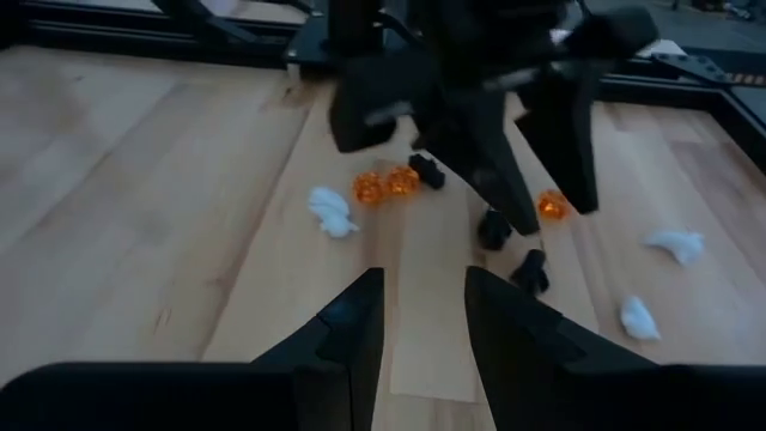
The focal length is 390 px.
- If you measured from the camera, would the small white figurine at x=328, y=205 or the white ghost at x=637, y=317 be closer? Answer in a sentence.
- Of the small white figurine at x=328, y=205 and the white ghost at x=637, y=317, the camera is closer to the white ghost.
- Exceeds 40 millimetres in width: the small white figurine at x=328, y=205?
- no
